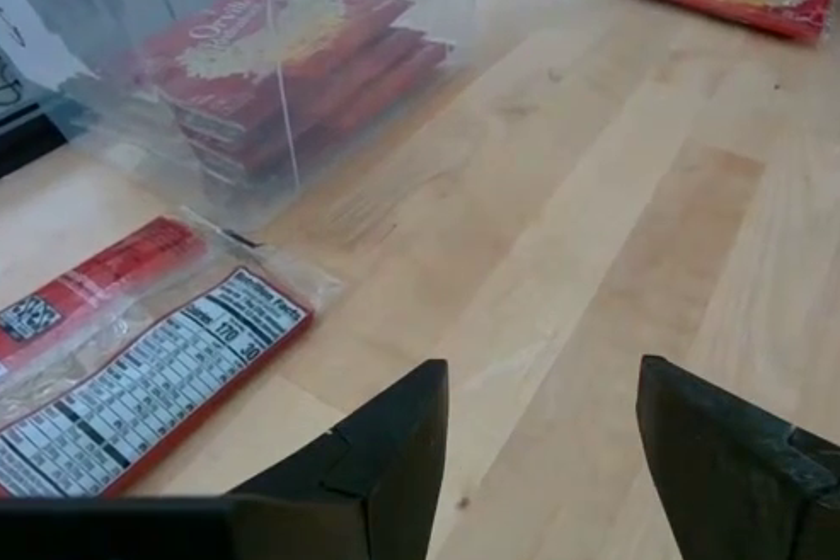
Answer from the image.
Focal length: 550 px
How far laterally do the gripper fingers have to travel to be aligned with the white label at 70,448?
left 15.0 centimetres

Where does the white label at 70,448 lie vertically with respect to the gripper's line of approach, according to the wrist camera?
down 5.4 centimetres

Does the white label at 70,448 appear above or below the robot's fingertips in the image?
below

